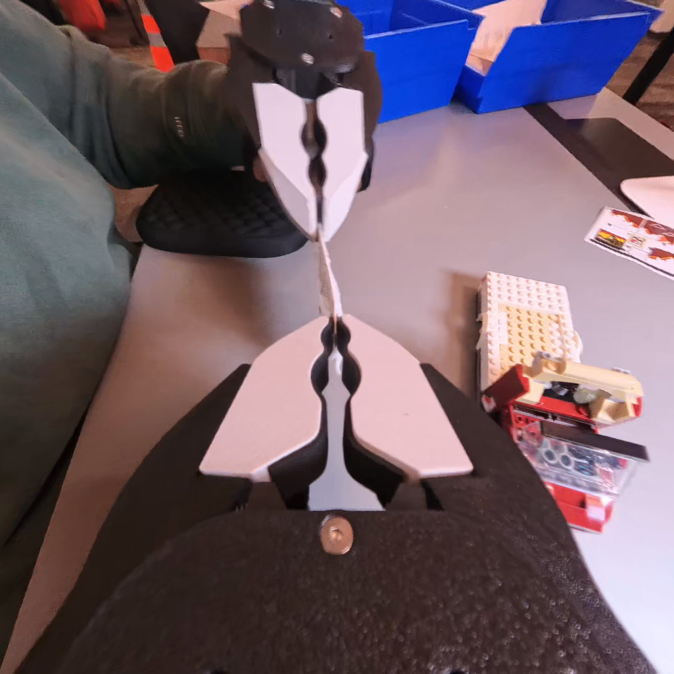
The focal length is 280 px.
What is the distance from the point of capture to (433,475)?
6.3cm

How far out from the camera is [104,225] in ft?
0.832

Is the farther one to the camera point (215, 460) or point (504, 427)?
point (504, 427)

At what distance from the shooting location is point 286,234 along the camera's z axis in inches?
11.03

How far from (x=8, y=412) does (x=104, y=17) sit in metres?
5.050

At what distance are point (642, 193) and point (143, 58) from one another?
4.050 metres

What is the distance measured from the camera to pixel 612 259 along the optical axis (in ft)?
0.961

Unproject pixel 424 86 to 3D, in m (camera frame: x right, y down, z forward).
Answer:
(0.134, -0.380, 0.430)

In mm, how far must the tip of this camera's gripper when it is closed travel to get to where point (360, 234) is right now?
196

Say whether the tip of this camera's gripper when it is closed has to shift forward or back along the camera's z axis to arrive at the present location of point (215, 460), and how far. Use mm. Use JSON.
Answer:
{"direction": "back", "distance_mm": 78}

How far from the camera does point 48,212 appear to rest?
0.206m

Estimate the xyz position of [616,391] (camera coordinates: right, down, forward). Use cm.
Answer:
(14.6, 2.9, 14.8)

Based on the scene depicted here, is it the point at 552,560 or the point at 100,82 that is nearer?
the point at 552,560

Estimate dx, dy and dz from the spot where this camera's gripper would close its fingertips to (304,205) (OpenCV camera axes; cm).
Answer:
(-1.7, -6.3, 1.0)

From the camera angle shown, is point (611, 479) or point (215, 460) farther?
point (611, 479)

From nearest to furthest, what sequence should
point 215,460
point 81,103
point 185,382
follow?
point 215,460 < point 185,382 < point 81,103

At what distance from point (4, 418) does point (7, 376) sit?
0.080ft

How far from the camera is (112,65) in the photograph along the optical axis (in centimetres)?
28.7

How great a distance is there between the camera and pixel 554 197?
0.349 m

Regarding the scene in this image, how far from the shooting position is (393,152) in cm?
39.9

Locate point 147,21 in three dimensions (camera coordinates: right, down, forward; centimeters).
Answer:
(-104.1, -173.5, 155.7)

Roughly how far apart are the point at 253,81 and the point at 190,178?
207mm

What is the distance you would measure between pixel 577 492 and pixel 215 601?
0.181 metres

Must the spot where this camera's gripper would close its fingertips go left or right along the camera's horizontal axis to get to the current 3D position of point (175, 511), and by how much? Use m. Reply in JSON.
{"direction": "left", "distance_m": 0.032}

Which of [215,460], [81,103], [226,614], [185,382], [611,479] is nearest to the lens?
[226,614]

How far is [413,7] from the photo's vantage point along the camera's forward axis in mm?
467

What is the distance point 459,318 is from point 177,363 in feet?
0.788
